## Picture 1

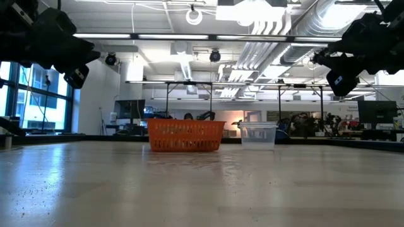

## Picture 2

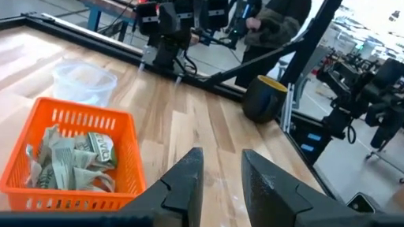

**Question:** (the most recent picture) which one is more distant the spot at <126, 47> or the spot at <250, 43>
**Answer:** the spot at <250, 43>

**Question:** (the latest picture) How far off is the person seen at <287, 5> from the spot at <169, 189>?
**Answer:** ~6.9 feet

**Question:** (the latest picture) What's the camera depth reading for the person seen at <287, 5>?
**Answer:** ~6.2 feet

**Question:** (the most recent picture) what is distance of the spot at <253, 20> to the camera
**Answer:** ~6.2 feet

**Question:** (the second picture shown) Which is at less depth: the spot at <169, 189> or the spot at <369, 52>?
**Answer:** the spot at <169, 189>

